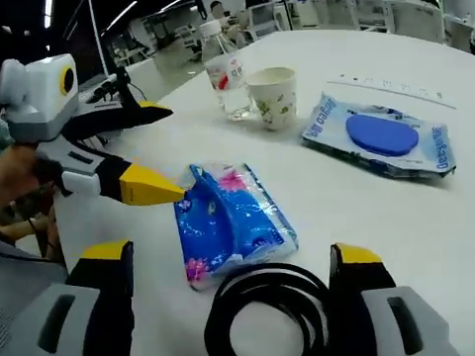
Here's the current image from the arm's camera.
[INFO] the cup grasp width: 6 centimeters
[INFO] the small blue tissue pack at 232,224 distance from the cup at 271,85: 18 centimeters
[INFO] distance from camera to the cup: 26 centimeters
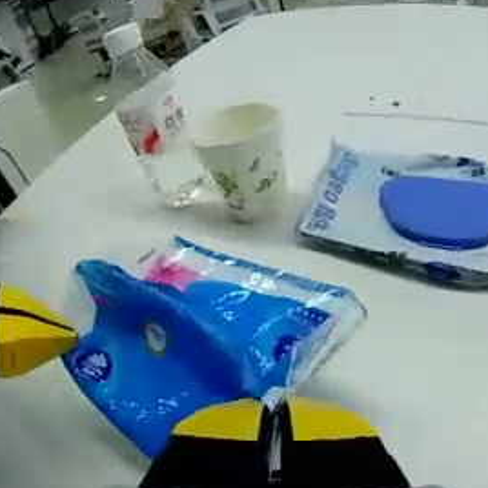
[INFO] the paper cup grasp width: 6 centimeters
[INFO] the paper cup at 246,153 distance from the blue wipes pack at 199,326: 16 centimeters
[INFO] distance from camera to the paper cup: 28 centimeters
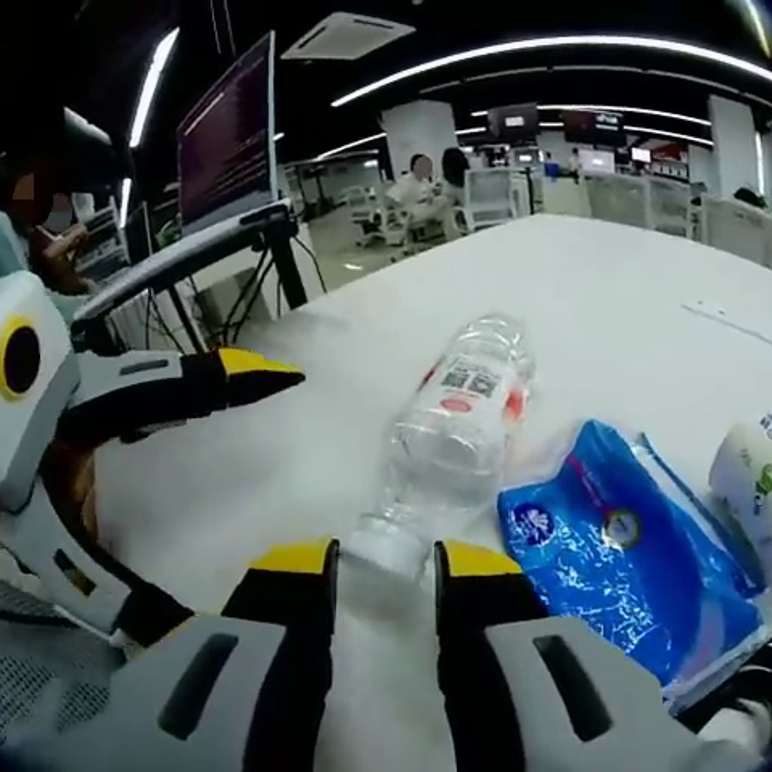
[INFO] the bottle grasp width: 5 centimeters
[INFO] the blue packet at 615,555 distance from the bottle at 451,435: 9 centimeters
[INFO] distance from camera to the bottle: 14 centimeters
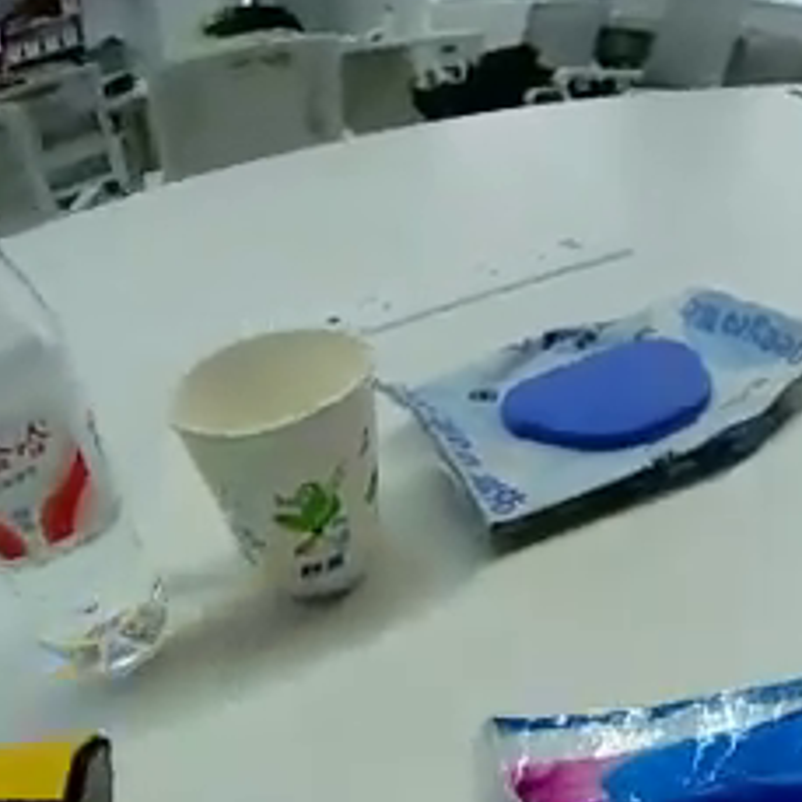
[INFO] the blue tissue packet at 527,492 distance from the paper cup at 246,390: 12 centimeters
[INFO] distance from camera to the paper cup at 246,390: 26 centimeters
